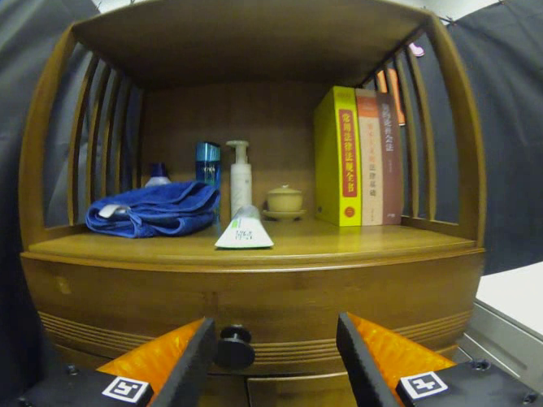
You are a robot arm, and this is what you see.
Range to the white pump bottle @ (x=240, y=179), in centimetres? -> The depth is 55.5 centimetres.
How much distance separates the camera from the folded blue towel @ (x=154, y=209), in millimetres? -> The camera is 342 millimetres from the folded blue towel @ (x=154, y=209).
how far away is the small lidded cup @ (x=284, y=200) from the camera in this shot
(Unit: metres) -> Estimated at 0.516 metres.
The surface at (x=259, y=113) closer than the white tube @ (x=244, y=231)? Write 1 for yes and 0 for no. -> 0
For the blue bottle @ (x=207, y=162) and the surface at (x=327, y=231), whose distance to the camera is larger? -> It's the blue bottle @ (x=207, y=162).
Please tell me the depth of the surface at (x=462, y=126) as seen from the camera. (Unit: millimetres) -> Its depth is about 257 millimetres.
